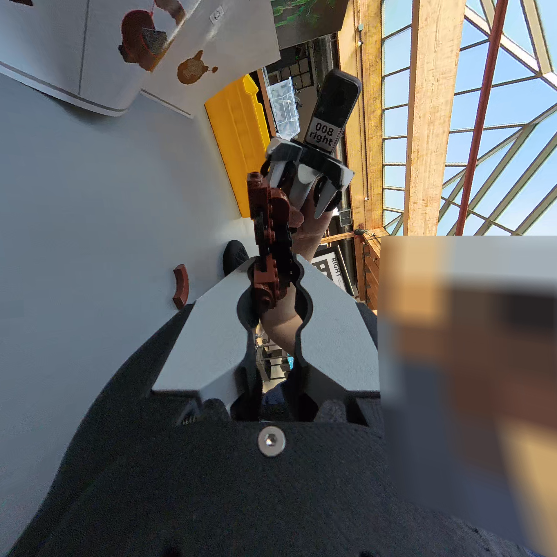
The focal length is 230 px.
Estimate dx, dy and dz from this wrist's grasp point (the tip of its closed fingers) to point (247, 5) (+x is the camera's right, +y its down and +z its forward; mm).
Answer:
(-32, -280, 99)

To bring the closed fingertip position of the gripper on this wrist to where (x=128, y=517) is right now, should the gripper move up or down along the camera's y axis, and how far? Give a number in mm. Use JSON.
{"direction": "down", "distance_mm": 56}

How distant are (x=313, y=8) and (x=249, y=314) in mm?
394

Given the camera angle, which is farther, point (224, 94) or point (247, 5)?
point (224, 94)

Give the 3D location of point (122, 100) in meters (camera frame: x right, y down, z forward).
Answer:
(-0.133, -0.152, 0.199)

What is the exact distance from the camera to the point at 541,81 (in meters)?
4.53

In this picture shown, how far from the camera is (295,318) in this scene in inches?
20.67

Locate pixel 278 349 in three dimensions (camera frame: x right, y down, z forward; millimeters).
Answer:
(-6, 902, 2958)

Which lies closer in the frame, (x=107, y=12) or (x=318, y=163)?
(x=107, y=12)

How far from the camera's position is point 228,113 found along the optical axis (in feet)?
1.61

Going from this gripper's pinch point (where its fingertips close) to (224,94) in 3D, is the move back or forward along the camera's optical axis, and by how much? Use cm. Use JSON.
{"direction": "forward", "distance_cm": 31.9}

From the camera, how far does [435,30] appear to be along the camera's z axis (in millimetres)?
3166

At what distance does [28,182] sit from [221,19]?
0.855ft

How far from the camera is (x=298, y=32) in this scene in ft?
1.05

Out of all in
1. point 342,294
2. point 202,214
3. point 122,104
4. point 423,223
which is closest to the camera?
point 342,294

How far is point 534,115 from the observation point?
4733 mm

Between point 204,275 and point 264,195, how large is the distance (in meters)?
0.26

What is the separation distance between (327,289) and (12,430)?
166 mm

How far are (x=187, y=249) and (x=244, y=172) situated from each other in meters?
0.32

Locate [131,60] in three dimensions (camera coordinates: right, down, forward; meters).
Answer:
(-0.114, -0.170, 0.182)

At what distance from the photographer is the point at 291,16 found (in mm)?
291

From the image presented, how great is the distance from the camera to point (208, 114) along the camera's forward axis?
0.49 metres

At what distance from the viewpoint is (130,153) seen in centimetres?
23.7

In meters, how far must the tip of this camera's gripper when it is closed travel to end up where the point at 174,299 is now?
0.16

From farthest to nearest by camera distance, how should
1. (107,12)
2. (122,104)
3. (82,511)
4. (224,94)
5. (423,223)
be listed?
(423,223) > (224,94) > (122,104) > (107,12) > (82,511)

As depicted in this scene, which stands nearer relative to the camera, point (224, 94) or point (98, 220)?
point (98, 220)

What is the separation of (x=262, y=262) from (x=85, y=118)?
8.18 inches
